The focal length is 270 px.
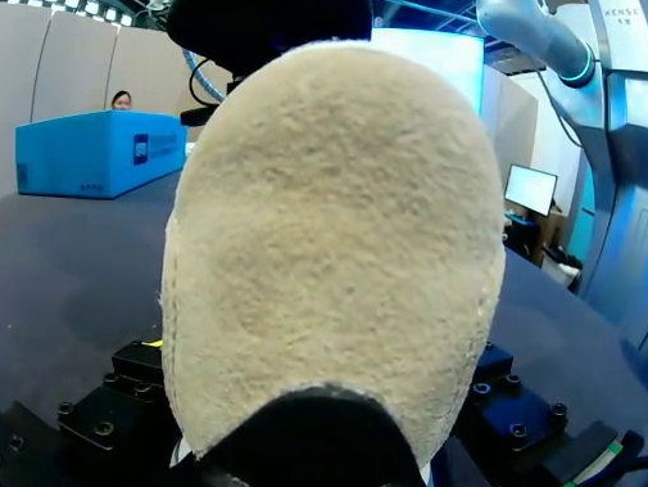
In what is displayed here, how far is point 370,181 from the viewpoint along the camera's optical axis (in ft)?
0.146

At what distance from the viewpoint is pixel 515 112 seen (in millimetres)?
1957

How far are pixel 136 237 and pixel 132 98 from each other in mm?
2539

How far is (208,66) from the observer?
2.062m

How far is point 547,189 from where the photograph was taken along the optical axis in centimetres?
170.5

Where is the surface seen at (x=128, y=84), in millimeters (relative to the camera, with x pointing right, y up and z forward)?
(-1766, 1415, 1662)

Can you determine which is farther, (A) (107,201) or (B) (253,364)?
(A) (107,201)

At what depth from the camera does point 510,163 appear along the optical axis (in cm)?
214.5

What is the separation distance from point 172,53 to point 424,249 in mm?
3035

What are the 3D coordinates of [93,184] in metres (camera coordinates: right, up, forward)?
(-0.364, 0.087, 0.305)

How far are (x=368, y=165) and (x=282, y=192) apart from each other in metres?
0.015

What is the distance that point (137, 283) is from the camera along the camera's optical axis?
16.4 cm

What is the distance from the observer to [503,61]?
270.8cm

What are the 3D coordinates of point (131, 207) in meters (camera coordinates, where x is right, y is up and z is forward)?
(-0.269, 0.046, 0.308)

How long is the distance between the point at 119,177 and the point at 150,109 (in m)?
2.398

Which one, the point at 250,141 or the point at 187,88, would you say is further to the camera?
the point at 187,88

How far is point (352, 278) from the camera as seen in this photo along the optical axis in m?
0.045

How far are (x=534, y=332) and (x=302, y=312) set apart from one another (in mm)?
227

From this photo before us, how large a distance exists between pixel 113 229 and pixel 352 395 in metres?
0.309

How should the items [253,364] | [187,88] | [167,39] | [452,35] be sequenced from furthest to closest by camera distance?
[187,88], [167,39], [452,35], [253,364]

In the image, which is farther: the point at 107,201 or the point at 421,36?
the point at 421,36

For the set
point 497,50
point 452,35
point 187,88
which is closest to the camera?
point 452,35

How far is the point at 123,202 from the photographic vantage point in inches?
12.71
